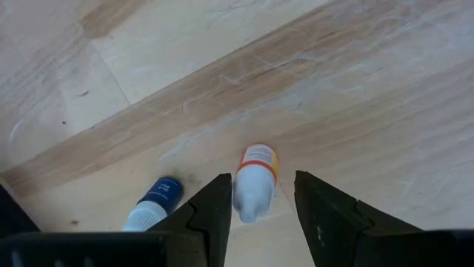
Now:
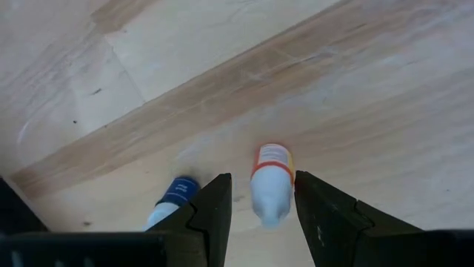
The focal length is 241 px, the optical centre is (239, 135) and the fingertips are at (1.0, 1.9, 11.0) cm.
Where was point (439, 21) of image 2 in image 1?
[404, 30]
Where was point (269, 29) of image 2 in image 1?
[245, 36]
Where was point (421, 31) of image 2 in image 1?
[387, 39]
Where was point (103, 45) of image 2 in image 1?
[90, 50]
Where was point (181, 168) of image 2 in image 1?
[165, 168]
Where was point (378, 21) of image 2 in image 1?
[346, 30]
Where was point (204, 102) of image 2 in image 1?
[186, 105]
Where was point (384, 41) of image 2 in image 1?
[354, 48]
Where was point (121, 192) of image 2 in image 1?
[107, 191]
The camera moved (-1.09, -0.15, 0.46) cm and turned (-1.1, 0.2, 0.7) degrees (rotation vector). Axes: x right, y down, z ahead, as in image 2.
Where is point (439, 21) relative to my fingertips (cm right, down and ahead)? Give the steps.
Same point in image 1: (404, 30)
Lens distortion: small
With the camera's turn undone = (404, 30) rotated by (1.1, -0.2, -0.7) degrees = (403, 23)
Disparity in x = 403 - 439 = -36 px
Pixels from centre = 403 - 239 = 164 px
Depth = (focal length · move right - pixels from centre · move ahead) / disparity = (241 · (-1.09) - 164 · 0.46) / (-36) = (-262.69 - 75.44) / (-36) = -338.13 / (-36) = 9.4 cm
Right of the camera = (x - centre x) · depth / focal length = (439 - 239) · 9.4 / 241 = 7.8 cm
Down from the camera = (y - centre y) · depth / focal length = (21 - 135) · 9.4 / 241 = -4.4 cm
From the fingertips = (right, down, depth) - fingertips = (7.8, -4.4, 9.4) - (1.0, 1.9, 11.0) = (6.8, -6.3, -1.6) cm
Would the fingertips close on that exact spot? no
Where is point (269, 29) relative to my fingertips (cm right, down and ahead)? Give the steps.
Same point in image 1: (245, 36)
Lens distortion: small
With the camera's turn undone = (245, 36) rotated by (1.1, -0.2, -0.7) degrees = (243, 30)
Disparity in x = 243 - 269 = -26 px
Pixels from centre = 243 - 239 = 4 px
Depth = (focal length · move right - pixels from centre · move ahead) / disparity = (241 · (-1.09) - 4 · 0.46) / (-26) = (-262.69 - 1.84) / (-26) = -264.53 / (-26) = 10.2 cm
Right of the camera = (x - centre x) · depth / focal length = (269 - 239) · 10.2 / 241 = 1.3 cm
Down from the camera = (y - centre y) · depth / focal length = (29 - 135) · 10.2 / 241 = -4.5 cm
From the fingertips = (right, down, depth) - fingertips = (1.3, -4.5, 10.2) - (1.0, 1.9, 11.0) = (0.3, -6.4, -0.8) cm
Would the fingertips close on that exact spot? no
